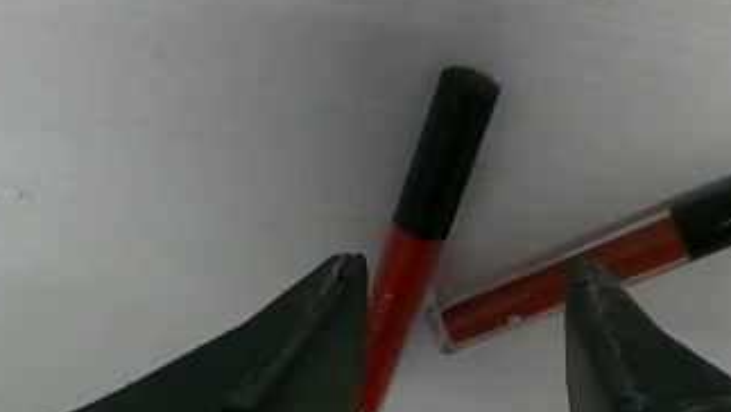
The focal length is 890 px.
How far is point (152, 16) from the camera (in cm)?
18.8
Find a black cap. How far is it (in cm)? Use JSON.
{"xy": [462, 100], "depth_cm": 18.9}
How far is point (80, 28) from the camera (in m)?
0.189
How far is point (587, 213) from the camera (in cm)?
21.5
